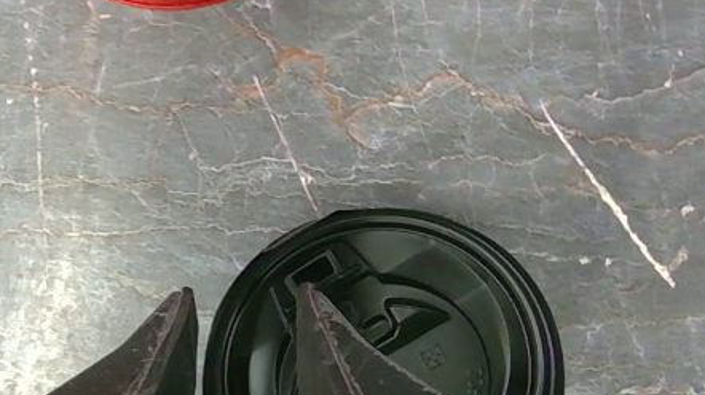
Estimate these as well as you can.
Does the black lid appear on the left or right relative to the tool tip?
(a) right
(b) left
a
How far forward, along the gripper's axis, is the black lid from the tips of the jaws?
0.9 inches.
